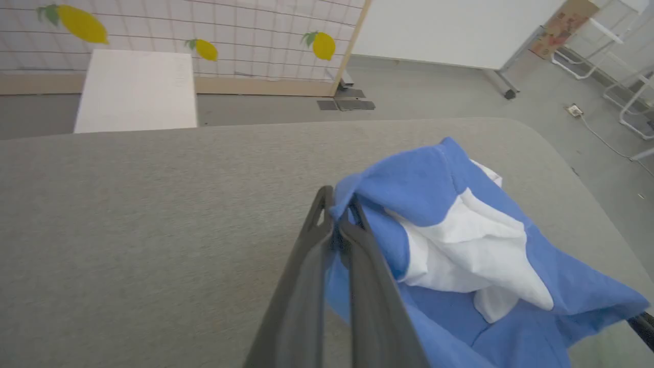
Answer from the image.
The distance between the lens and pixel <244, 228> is 23.8 cm.
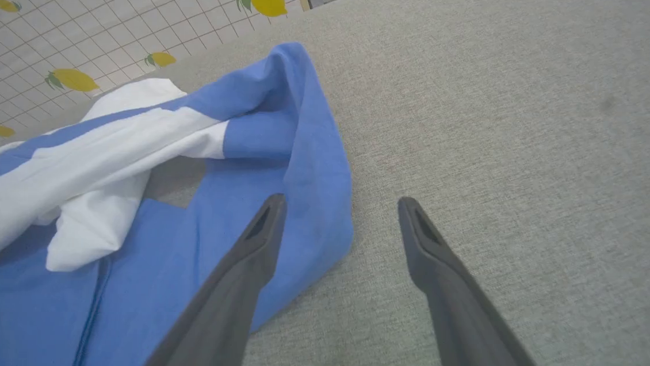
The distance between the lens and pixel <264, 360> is 13.6 cm.
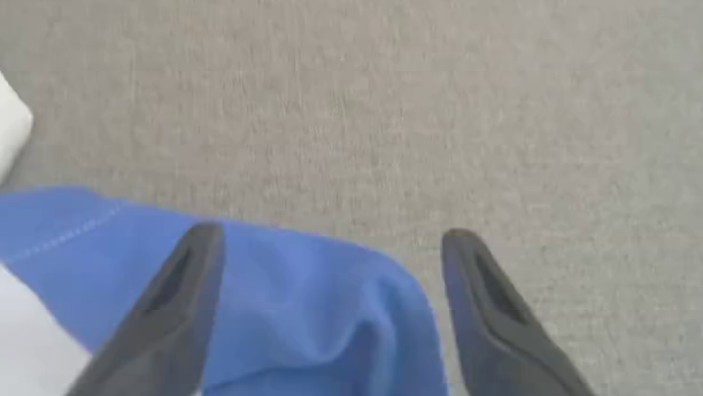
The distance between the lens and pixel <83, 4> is 22.2 cm.
